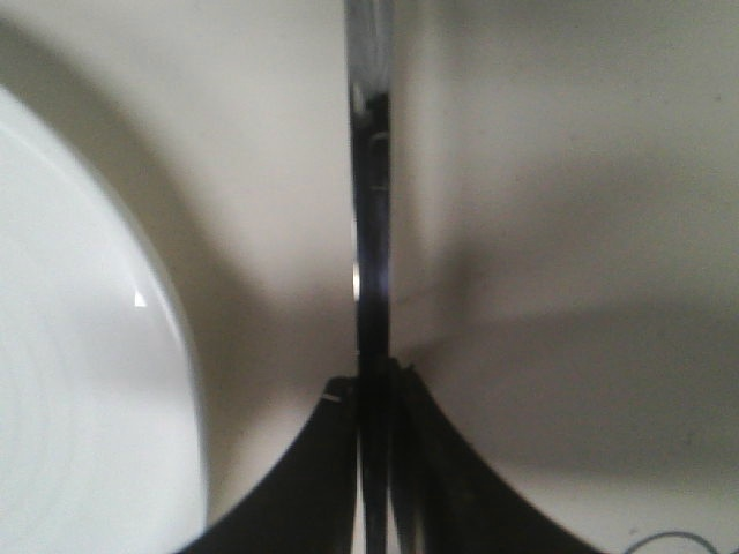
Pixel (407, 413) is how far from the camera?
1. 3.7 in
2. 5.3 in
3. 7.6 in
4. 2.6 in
1. 3.7 in
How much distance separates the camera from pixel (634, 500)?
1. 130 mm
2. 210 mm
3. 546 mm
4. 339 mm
1. 130 mm
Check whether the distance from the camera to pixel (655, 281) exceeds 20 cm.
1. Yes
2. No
2. No
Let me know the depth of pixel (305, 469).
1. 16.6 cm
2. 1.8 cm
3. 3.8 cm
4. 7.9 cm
4. 7.9 cm
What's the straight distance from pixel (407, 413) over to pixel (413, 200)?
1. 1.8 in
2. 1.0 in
1. 1.8 in
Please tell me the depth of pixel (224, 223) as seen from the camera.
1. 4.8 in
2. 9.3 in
1. 4.8 in
